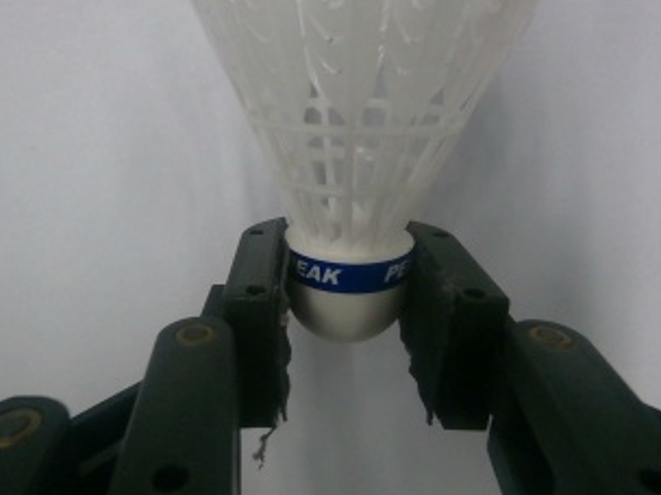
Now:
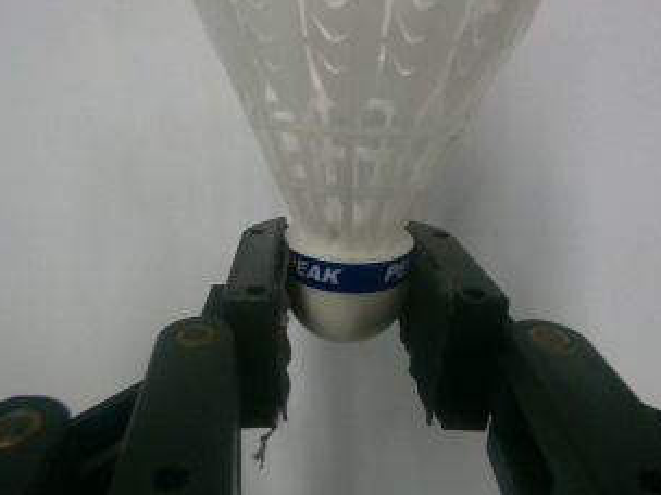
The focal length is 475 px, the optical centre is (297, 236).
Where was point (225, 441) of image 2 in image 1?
on the gripper
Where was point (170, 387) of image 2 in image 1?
on the gripper
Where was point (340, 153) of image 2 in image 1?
moved
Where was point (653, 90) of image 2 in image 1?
out of view
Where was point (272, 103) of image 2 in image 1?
moved
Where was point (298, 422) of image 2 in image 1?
hidden
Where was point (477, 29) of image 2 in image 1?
on the gripper
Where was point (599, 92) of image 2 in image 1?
out of view
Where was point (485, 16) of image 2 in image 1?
on the gripper
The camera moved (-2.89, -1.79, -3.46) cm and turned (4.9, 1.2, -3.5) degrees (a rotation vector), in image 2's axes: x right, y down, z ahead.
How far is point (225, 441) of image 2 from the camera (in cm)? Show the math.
In image 1: it moves with the camera, so can't triangulate
Estimated depth: about 4.8 cm
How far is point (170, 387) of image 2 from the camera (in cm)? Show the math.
In image 1: it moves with the camera, so can't triangulate
Estimated depth: about 5.3 cm
